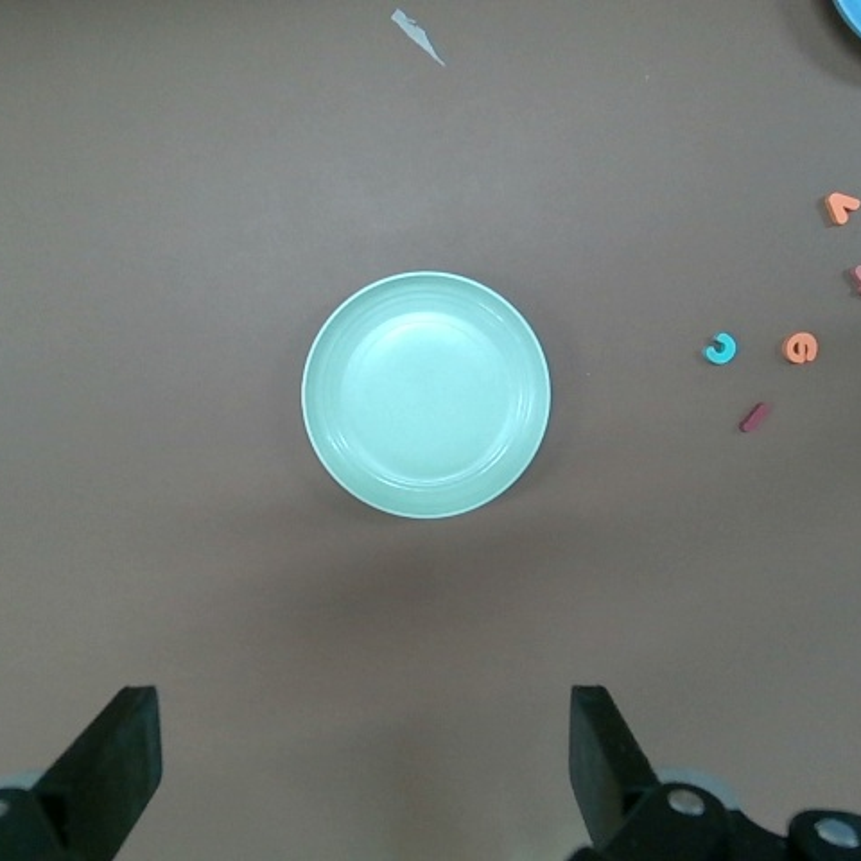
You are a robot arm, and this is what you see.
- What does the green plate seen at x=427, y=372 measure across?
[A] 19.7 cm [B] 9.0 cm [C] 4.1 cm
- [A] 19.7 cm
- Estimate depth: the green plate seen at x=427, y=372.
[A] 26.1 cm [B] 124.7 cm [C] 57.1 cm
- [C] 57.1 cm
